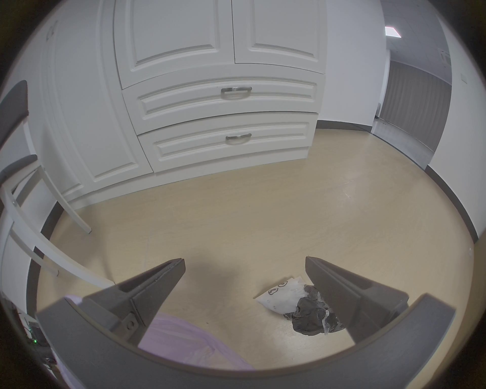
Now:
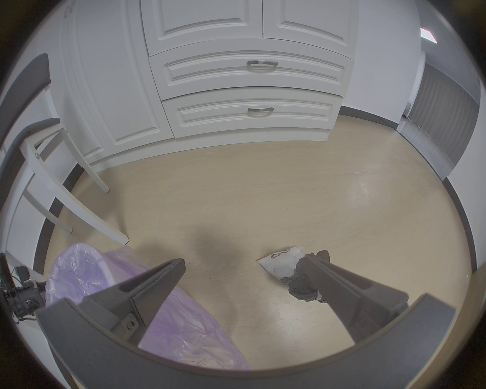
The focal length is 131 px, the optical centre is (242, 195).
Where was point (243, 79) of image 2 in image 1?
[218, 108]
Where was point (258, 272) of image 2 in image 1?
[257, 309]
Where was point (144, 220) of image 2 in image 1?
[129, 264]
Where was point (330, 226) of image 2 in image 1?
[325, 247]
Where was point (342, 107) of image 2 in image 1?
[317, 122]
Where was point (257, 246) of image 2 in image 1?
[253, 283]
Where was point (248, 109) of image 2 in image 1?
[226, 138]
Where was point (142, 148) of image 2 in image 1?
[122, 184]
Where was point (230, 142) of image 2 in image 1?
[212, 171]
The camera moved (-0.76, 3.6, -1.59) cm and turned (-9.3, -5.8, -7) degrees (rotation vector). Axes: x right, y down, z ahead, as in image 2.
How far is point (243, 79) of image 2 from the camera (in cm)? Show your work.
Same point in image 1: (218, 108)
Lens distortion: too large to triangulate
Estimated depth: about 38.4 cm
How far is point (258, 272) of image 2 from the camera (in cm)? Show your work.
Same point in image 1: (257, 309)
Lens distortion: too large to triangulate
Estimated depth: about 29.2 cm
